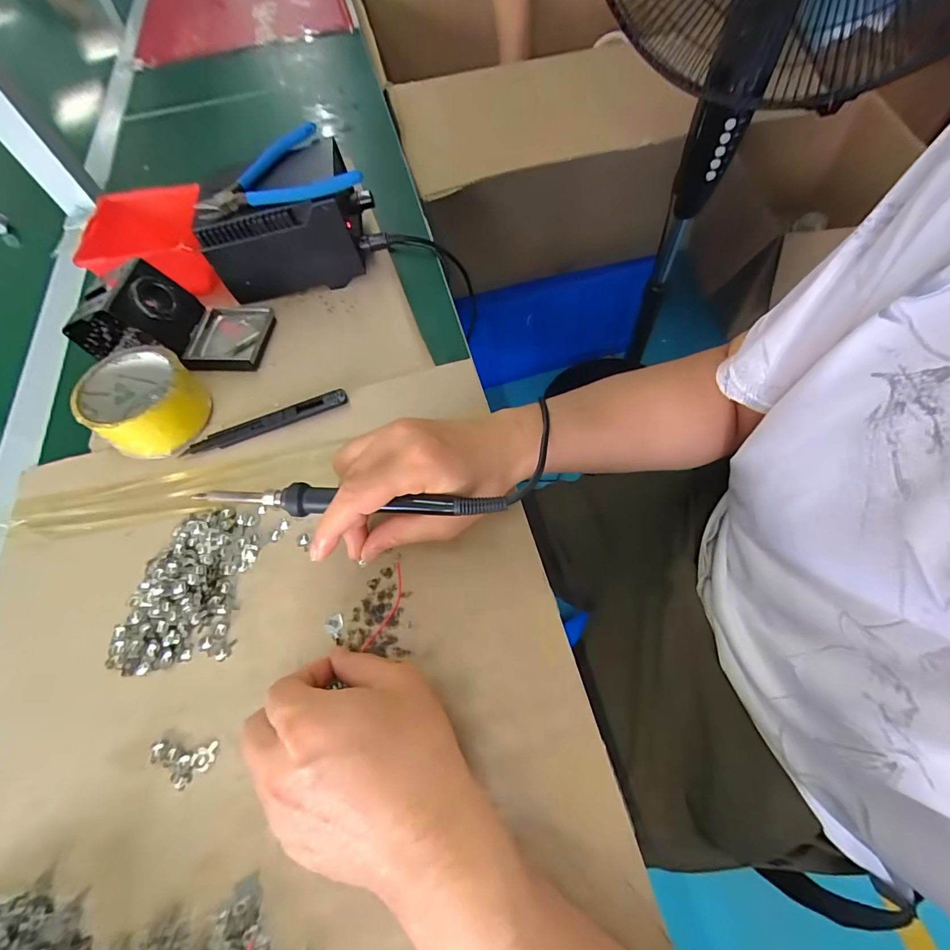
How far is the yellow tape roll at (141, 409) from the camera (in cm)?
38.3
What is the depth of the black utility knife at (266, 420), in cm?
38.7
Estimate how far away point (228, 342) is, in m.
0.425
